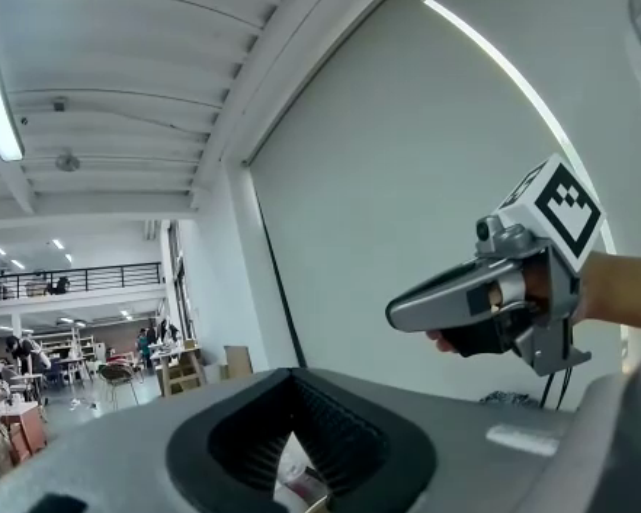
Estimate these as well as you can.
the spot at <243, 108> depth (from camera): 142 centimeters
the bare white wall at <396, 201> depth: 101 centimeters
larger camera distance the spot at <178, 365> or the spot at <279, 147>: the spot at <178, 365>
